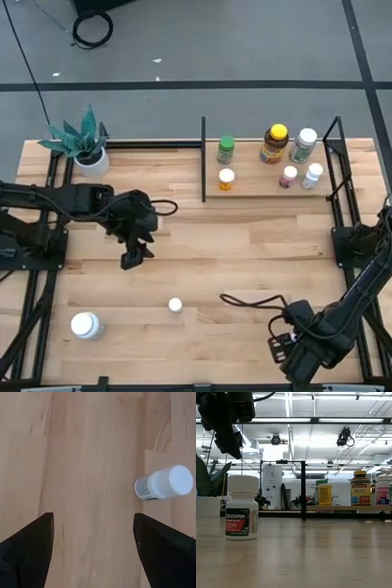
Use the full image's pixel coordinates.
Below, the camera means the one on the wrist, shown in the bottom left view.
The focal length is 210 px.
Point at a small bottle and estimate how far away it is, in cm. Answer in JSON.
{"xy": [164, 483], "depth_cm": 23.1}
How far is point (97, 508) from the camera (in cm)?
26.4
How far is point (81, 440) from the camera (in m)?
0.271
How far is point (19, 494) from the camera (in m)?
0.237
